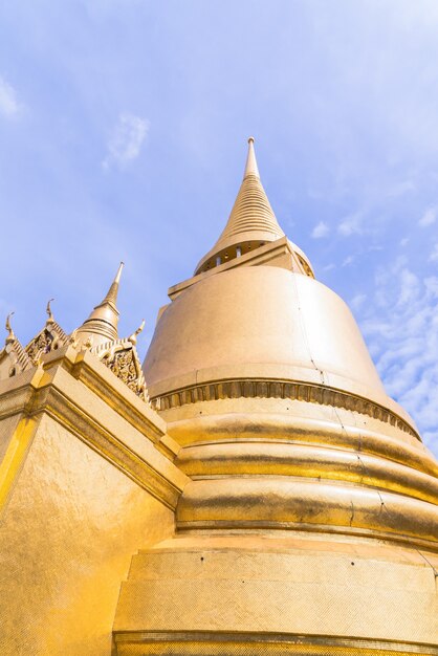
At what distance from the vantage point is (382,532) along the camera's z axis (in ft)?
10.9

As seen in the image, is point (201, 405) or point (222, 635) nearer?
point (222, 635)

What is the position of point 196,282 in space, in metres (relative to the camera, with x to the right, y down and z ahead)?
(-0.29, -0.59, 6.79)

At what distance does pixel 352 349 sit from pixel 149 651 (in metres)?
3.53

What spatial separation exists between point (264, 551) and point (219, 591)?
322mm

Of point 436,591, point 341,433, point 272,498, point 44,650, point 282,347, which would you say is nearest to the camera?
point 44,650

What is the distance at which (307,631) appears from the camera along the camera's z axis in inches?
98.8

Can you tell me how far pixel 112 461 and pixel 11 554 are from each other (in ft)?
2.81

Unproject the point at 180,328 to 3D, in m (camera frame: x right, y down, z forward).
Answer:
(-0.41, 0.01, 5.58)

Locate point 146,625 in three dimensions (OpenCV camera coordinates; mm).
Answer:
(-368, 1499, 2650)

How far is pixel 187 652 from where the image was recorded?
99.7 inches

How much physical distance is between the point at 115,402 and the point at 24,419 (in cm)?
69

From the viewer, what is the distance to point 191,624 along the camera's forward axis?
259 centimetres

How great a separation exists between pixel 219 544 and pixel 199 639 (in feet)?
1.92

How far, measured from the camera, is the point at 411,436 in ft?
16.3

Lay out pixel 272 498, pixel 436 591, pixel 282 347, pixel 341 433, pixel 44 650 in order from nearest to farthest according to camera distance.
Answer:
pixel 44 650 < pixel 436 591 < pixel 272 498 < pixel 341 433 < pixel 282 347

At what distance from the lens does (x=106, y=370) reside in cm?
334

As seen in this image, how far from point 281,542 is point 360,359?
2704 mm

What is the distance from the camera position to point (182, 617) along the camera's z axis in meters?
2.62

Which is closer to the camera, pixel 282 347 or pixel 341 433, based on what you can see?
pixel 341 433

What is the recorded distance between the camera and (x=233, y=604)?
2.64 meters

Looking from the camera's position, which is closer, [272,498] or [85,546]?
[85,546]

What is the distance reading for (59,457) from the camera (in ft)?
9.03
